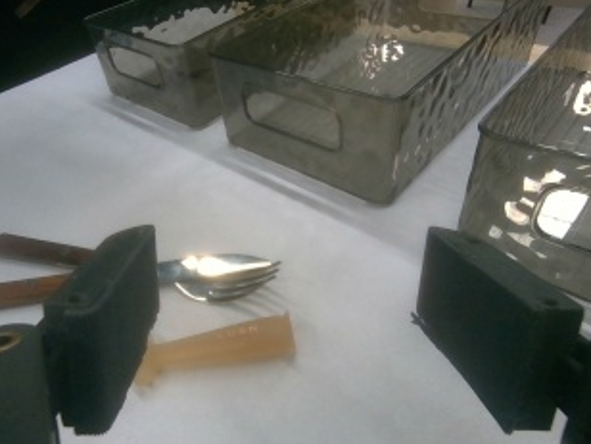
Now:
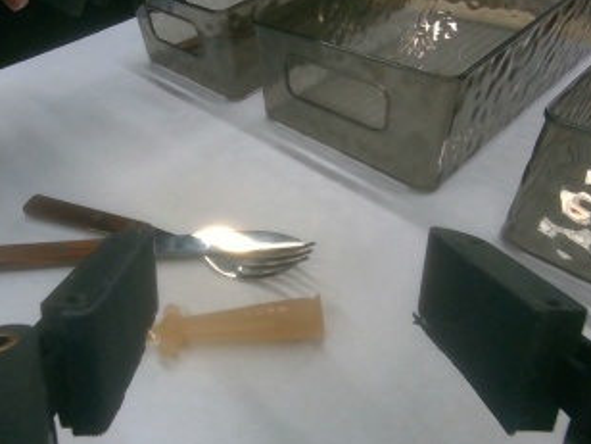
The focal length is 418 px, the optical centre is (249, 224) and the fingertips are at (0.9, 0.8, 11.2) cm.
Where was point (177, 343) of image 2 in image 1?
[153, 370]
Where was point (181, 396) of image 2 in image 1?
[159, 424]
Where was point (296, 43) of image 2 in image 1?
[251, 72]
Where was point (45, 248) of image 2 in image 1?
[13, 287]
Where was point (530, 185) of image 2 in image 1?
[475, 193]
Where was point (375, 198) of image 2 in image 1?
[336, 215]
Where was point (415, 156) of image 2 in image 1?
[370, 172]
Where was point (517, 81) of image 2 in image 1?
[456, 98]
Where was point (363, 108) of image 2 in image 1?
[319, 130]
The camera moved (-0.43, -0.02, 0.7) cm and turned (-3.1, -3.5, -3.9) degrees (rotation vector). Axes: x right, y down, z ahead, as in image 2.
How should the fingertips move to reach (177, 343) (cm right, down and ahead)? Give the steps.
Same point in image 1: (153, 370)
Lens distortion: small
Corrected for the turn = (153, 370) rotated by (3.1, 3.5, 3.9) degrees = (172, 338)
Parallax in x = 172 - 177 = -5 px, too small to triangulate
Depth by eye: about 20.3 cm
Right of the camera = (x - centre x) * depth / focal length = (177 - 249) * 20.3 / 418 = -3.5 cm
Down from the camera = (y - centre y) * depth / focal length = (343 - 224) * 20.3 / 418 = 5.8 cm
Offset = (right, down, depth) - fingertips = (-3.5, 5.8, 20.3) - (0.9, 0.8, 11.2) = (-4.4, 5.0, 9.1) cm
Would the fingertips close on that exact spot? no
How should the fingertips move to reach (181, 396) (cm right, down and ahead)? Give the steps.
Same point in image 1: (159, 424)
Lens distortion: small
Corrected for the turn = (159, 424) rotated by (3.1, 3.5, 3.9) degrees = (175, 389)
Parallax in y = 389 - 396 = -7 px, too small to triangulate
Depth by eye: about 18.9 cm
Right of the camera = (x - centre x) * depth / focal length = (181 - 249) * 18.9 / 418 = -3.1 cm
Down from the camera = (y - centre y) * depth / focal length = (396 - 224) * 18.9 / 418 = 7.8 cm
Offset = (right, down, depth) - fingertips = (-3.1, 7.8, 18.9) - (0.9, 0.8, 11.2) = (-4.0, 7.0, 7.7) cm
Would the fingertips close on that exact spot? no
